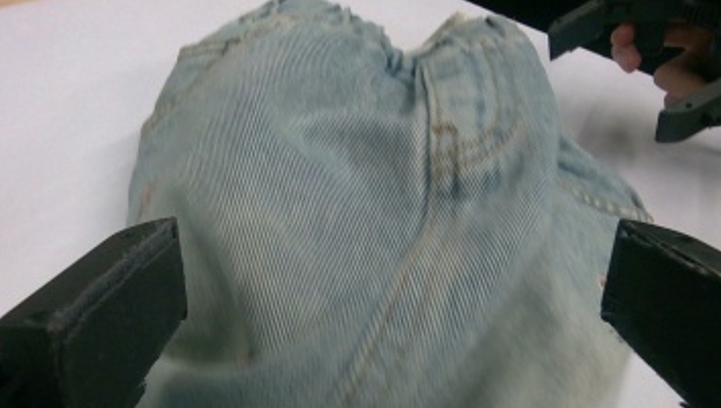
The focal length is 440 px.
(1) Ranking the spot at pixel (223, 253) and the spot at pixel (84, 176) by distance from the camera, which comes out farther?
Solution: spot at pixel (84, 176)
(2) Ranking the spot at pixel (108, 174) and the spot at pixel (648, 270) by distance from the camera, which comes out farther?
Solution: spot at pixel (108, 174)
(3) Ranking the spot at pixel (247, 380) and the spot at pixel (66, 13) by distance from the camera, which comes out farther?
Solution: spot at pixel (66, 13)
(4) The spot at pixel (204, 111) is how far from the camera, in mm? Leave out the unit.
Solution: 144
